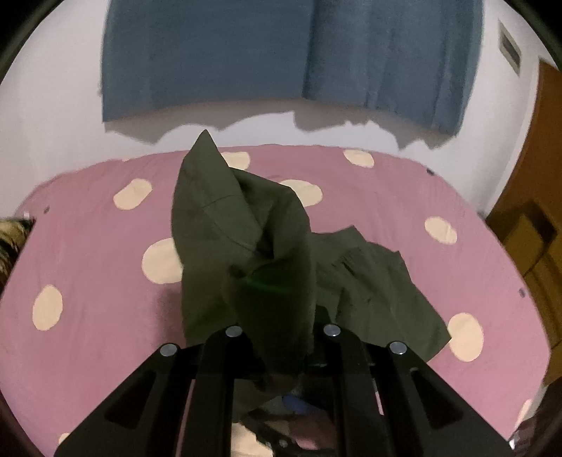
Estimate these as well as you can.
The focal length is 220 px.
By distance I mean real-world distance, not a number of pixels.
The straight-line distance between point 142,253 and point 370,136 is 89.6 centimetres.
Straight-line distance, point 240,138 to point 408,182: 58.3 centimetres.
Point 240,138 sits 71.2 centimetres from the camera.
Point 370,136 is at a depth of 78.8 centimetres.
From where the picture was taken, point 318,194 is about 46.0 centimetres away.
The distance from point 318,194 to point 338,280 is 22.4 centimetres.
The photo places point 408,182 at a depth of 55.2 centimetres.
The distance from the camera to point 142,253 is 31.4 centimetres.
